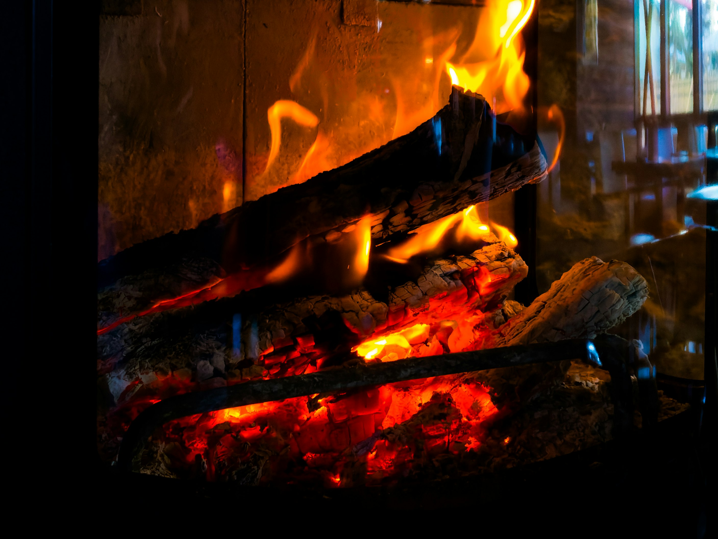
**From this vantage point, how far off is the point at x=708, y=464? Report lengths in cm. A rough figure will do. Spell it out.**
Sixty-six centimetres.

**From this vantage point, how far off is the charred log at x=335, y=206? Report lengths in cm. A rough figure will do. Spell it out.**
Sixty-three centimetres.

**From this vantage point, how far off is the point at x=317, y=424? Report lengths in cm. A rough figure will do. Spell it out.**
Sixty-one centimetres.

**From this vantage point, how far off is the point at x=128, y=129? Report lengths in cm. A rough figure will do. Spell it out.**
Fifty-seven centimetres.

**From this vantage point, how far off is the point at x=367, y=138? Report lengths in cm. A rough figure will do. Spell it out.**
Sixty-four centimetres.

